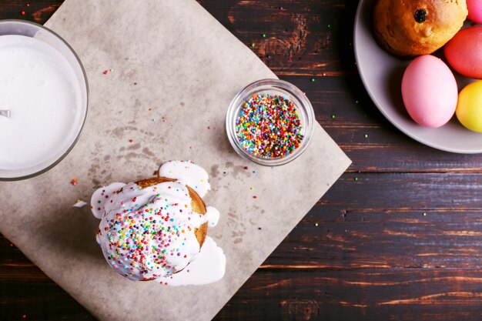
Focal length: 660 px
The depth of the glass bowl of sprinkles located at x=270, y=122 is 52.6 centimeters.
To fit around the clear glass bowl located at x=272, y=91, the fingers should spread 7.0 centimeters.
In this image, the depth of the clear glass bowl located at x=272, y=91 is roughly 53.1 centimeters.
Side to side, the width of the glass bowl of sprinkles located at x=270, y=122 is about 6.9 centimeters.
